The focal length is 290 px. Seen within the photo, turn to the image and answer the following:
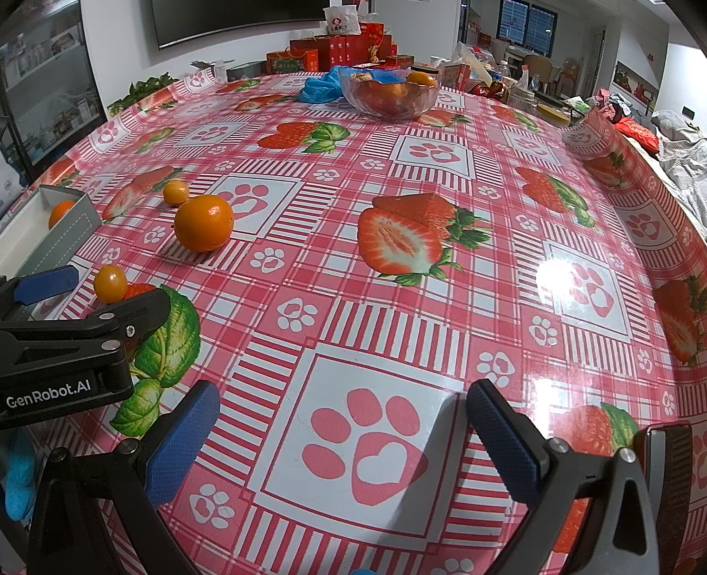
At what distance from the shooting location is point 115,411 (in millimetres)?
96

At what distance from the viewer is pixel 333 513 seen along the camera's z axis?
0.268ft

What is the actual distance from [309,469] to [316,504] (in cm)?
1.4

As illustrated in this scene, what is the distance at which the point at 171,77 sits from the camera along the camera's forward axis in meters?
1.162

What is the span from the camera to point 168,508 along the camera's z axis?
74mm

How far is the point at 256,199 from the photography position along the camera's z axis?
19.3cm

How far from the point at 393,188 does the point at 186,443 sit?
0.642 feet

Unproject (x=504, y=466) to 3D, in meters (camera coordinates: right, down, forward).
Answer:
(0.048, 0.055, 0.070)

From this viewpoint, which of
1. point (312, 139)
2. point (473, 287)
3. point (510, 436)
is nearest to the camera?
point (510, 436)

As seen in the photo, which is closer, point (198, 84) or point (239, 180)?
point (239, 180)

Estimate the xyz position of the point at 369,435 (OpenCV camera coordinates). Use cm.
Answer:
(0.7, 5.6, 10.1)

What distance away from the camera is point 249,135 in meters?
0.269

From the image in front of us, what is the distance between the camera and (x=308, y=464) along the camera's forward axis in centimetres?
9.3

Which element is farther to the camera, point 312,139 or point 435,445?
point 312,139

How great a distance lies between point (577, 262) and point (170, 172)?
357mm

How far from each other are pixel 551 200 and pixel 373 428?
0.245m

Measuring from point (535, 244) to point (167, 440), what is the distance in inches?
8.80

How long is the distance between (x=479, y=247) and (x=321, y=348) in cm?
11.4

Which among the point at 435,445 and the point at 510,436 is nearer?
the point at 510,436

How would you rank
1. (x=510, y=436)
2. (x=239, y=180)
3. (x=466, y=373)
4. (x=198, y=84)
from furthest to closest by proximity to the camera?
(x=198, y=84) → (x=239, y=180) → (x=466, y=373) → (x=510, y=436)

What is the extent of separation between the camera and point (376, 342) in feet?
0.415

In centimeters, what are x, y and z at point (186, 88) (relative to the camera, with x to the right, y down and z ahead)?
(-33.5, -41.6, 42.5)

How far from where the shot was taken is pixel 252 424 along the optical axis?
0.102 metres
